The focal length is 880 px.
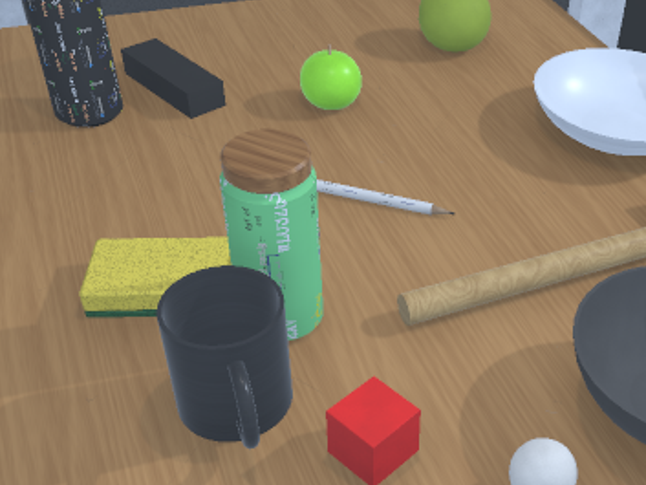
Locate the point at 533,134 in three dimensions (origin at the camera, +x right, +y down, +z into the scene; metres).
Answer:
(0.213, -0.111, 0.877)

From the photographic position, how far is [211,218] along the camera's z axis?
782 mm

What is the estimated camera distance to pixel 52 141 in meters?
0.88

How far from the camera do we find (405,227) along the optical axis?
2.506 feet

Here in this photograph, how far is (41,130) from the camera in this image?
0.90 metres

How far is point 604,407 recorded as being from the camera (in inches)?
21.19

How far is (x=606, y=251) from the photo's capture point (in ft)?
2.28

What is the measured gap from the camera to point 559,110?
0.89 meters

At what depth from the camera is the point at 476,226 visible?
2.502ft

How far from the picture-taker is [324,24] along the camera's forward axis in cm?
107.1
